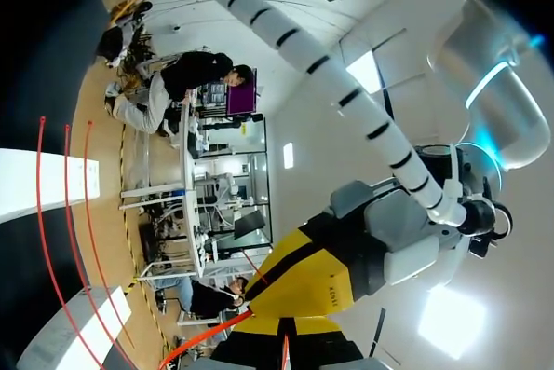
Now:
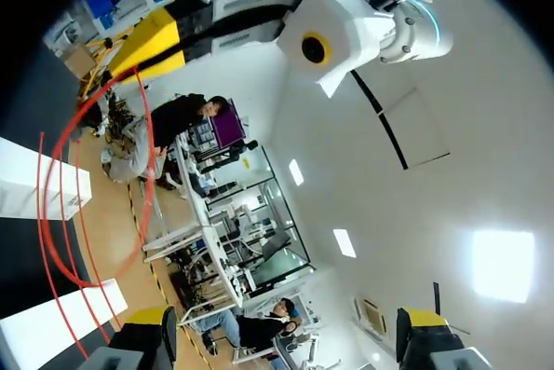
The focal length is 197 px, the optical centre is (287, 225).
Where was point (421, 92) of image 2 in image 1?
[440, 144]
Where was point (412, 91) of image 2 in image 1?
[432, 138]
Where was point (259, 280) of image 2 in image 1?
[220, 247]
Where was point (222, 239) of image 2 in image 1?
[198, 201]
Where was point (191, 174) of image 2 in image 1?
[190, 134]
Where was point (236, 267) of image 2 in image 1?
[205, 236]
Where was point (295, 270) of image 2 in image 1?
[256, 246]
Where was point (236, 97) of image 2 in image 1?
[261, 67]
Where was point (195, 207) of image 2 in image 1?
[185, 167]
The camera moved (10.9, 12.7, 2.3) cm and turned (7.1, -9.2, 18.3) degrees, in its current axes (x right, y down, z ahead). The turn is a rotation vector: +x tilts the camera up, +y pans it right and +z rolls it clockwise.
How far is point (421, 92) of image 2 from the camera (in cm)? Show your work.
In image 1: (440, 144)
Lens distortion: too large to triangulate
Depth by eye: about 98.4 cm
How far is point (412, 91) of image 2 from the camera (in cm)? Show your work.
In image 1: (432, 138)
Lens distortion: too large to triangulate
Depth by eye: about 105.9 cm
